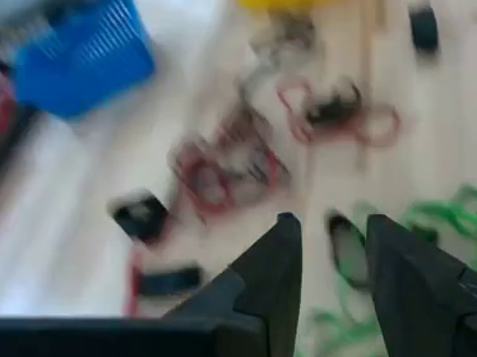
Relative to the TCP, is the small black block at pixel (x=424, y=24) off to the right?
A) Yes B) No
A

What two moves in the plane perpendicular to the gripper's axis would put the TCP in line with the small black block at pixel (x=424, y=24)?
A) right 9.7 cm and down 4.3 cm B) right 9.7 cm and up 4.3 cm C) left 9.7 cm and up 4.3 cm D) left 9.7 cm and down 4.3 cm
B

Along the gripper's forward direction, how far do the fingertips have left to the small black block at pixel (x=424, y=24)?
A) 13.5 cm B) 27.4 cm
B

